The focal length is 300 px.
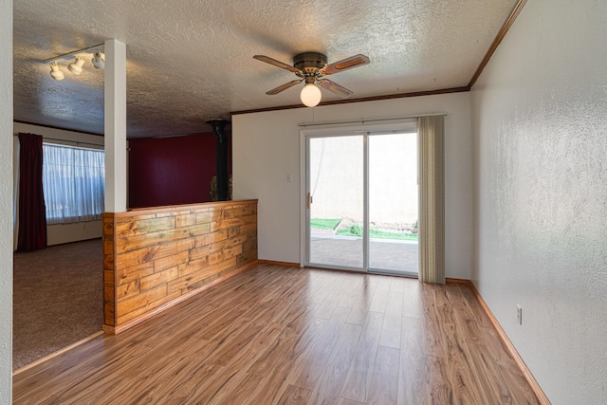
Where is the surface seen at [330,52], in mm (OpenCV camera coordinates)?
(247, -1367, 2729)

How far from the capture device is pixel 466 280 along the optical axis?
368 centimetres

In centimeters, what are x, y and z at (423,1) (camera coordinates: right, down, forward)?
(79, -133, 198)

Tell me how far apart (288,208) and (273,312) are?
6.39 ft

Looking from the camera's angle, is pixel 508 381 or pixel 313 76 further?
pixel 313 76

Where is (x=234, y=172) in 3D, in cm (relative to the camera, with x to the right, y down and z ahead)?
(-112, -49, 485)

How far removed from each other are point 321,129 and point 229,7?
94.9 inches

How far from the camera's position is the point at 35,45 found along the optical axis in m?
2.56

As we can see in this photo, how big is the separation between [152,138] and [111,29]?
17.7ft

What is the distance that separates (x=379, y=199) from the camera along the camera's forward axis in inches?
163

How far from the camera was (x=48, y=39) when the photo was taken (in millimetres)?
2457

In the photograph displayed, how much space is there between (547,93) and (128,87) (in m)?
4.16

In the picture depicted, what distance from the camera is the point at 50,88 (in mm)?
3754

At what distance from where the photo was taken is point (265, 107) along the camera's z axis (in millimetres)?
4566

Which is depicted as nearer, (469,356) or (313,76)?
(469,356)

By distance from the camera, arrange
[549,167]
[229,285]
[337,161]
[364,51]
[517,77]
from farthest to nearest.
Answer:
[337,161] → [229,285] → [364,51] → [517,77] → [549,167]

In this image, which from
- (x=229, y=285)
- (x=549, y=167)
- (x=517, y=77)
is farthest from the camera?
(x=229, y=285)

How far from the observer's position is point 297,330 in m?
2.47

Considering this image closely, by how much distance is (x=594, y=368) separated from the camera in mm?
1197

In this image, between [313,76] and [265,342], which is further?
[313,76]

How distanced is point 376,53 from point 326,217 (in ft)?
7.63

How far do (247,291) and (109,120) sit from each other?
2160mm

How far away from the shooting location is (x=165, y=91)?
3855mm
